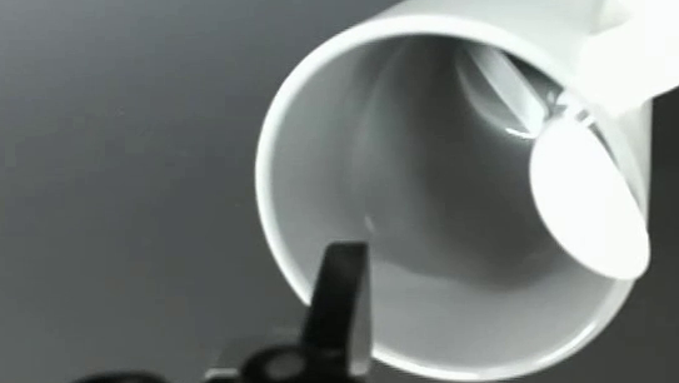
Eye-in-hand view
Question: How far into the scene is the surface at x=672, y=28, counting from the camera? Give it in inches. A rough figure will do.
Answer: 7 in

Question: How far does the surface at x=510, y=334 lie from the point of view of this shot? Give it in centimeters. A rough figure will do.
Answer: 21 cm

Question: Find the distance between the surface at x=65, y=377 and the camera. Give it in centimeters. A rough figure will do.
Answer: 46 cm

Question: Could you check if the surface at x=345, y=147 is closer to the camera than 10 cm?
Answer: No

